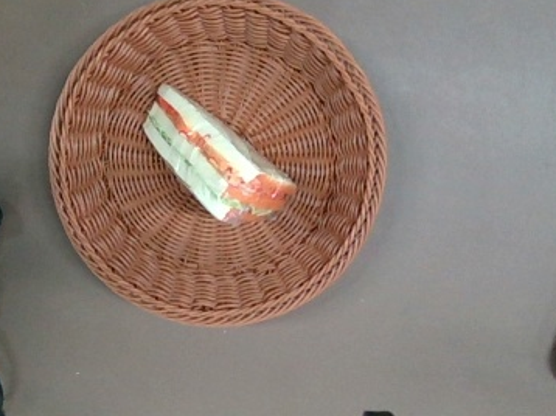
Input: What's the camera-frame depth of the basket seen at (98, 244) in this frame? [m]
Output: 0.550 m from the camera.
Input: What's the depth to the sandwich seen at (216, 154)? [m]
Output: That's 0.467 m.
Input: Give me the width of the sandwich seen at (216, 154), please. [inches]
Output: Around 2.2 in, I'd say.
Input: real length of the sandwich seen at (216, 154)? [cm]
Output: That's around 14.0 cm.
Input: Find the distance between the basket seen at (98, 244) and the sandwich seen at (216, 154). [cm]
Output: Around 15.6 cm, point to point.
